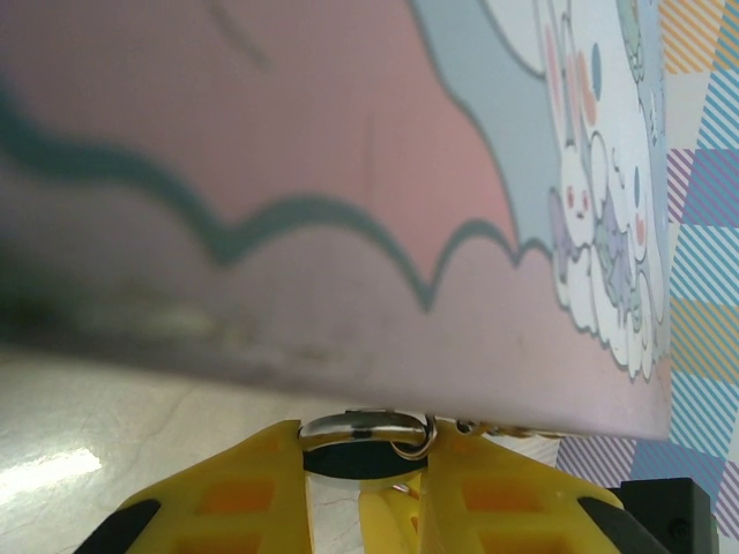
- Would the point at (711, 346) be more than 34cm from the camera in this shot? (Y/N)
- Y.
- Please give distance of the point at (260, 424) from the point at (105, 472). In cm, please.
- ~4.9cm
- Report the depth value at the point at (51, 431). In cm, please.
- Around 9.9cm.
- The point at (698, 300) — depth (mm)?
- The camera is 531mm from the point at (698, 300).
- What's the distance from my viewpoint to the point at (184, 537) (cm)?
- 5.7cm, roughly.
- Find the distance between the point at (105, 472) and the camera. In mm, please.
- The depth is 111mm.
